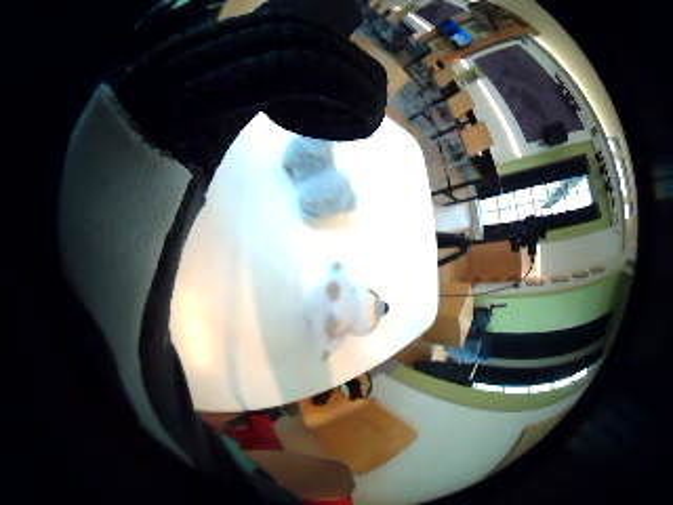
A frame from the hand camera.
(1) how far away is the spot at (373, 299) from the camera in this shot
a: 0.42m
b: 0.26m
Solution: b
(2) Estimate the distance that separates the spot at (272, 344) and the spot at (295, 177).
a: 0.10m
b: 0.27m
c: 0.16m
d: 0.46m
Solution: b
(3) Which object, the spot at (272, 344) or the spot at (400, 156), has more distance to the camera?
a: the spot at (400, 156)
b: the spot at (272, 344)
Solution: a
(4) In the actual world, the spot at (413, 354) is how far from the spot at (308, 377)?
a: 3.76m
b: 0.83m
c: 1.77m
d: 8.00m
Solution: c
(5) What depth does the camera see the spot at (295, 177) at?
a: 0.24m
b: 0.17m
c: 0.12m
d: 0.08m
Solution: a
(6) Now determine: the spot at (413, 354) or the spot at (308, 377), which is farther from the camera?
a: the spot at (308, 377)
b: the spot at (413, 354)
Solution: b
